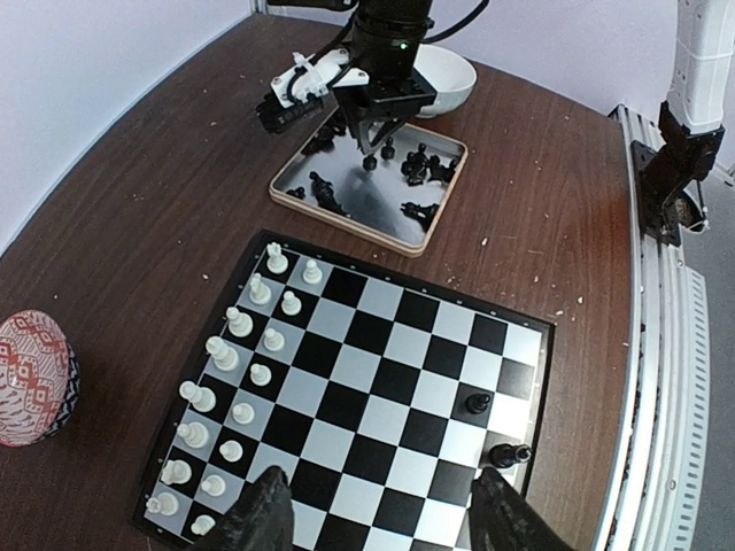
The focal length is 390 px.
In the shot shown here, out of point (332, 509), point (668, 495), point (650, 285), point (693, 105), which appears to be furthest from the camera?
point (650, 285)

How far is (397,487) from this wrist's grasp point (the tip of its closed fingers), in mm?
184

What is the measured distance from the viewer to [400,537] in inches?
9.28

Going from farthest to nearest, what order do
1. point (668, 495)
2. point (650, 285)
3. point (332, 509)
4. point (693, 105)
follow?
point (650, 285)
point (693, 105)
point (668, 495)
point (332, 509)

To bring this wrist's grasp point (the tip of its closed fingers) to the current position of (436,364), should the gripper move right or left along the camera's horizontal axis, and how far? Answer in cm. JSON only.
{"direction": "right", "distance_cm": 4.6}

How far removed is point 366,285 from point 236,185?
0.619 ft

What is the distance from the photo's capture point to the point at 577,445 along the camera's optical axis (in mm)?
290

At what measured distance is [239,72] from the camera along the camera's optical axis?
490mm

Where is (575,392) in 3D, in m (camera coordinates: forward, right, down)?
(0.314, 0.181, 0.096)

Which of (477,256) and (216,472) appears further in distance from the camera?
(477,256)

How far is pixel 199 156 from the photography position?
404mm

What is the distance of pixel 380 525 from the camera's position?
23.9 centimetres

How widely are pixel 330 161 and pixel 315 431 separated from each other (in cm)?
28.3

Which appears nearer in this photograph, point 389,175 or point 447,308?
point 447,308

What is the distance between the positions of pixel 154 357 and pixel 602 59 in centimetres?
76.7

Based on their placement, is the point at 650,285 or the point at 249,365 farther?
the point at 650,285

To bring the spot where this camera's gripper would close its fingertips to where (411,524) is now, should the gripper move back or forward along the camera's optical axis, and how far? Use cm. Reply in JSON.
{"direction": "forward", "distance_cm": 14.8}

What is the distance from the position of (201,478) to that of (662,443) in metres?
0.41

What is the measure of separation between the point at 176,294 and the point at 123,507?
0.645 feet

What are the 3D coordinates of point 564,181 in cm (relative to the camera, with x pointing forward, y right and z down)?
(43.7, 23.5, -13.3)

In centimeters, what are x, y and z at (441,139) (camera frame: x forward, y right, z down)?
(42.4, 7.4, -17.2)

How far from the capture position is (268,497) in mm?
75

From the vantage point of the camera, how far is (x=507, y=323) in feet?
1.05

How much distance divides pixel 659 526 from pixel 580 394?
16.5 centimetres

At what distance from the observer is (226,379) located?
0.909 ft

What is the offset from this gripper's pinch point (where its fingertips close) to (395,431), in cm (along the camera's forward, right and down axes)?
(17.9, 1.2, 5.3)

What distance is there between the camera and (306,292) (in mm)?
318
